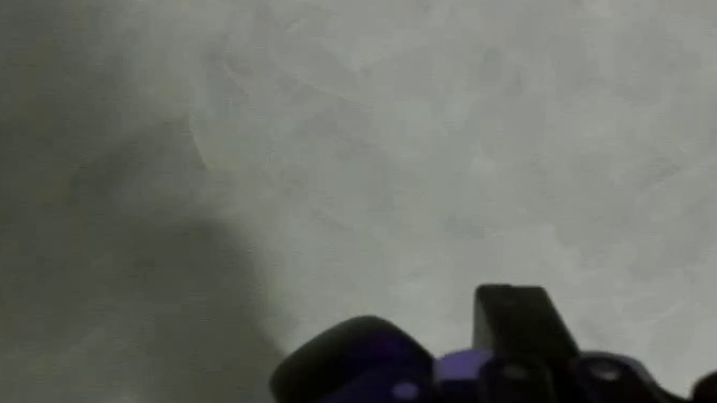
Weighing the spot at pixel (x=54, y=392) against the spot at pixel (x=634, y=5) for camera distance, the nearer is the spot at pixel (x=54, y=392).
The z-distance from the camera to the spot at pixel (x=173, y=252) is 14.6 in.
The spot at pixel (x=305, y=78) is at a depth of 15.9 in.
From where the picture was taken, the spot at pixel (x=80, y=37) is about 15.7 in away.
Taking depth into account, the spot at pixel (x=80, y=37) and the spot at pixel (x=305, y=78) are 4.5 in apart.
